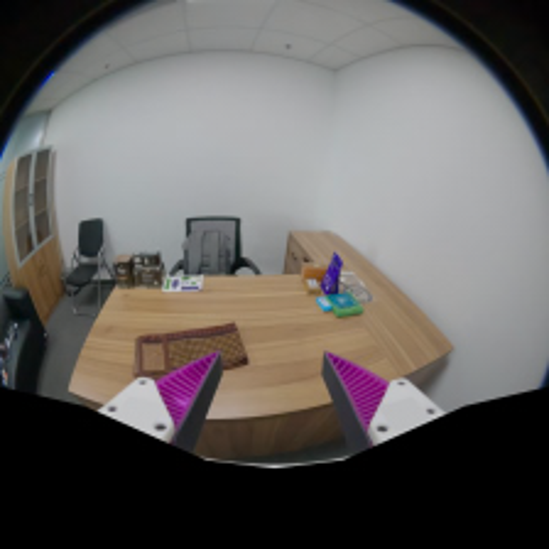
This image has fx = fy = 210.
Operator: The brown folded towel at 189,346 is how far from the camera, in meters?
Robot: The depth is 0.621m.
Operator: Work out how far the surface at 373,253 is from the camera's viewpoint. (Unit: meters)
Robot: The camera is 1.473m from the surface at 373,253.
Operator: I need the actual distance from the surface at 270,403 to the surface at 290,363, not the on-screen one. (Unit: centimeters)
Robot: Close to 16.0cm.
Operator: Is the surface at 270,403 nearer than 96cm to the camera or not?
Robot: yes
